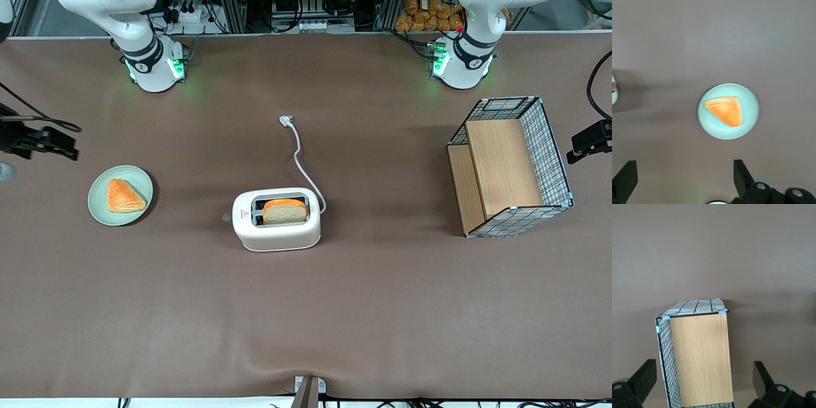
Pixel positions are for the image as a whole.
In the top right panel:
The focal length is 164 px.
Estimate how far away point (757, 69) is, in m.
0.539
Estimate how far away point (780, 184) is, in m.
0.646
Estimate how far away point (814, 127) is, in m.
0.584
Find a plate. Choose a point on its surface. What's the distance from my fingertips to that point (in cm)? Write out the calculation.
Where the fingertips would meet: pixel (687, 158), depth: about 15.5 cm
Plate: pixel (750, 111), depth: about 56.2 cm
Ahead = object depth - fingertip depth = 56.2 - 15.5 = 40.7 cm
Right of the fingertips: about 19.4 cm
Down from the fingertips: about -2.2 cm
Straight-line distance = sqrt(ahead^2 + right^2 + down^2) = sqrt(40.7^2 + 19.4^2 + (-2.2)^2) = 45.1 cm
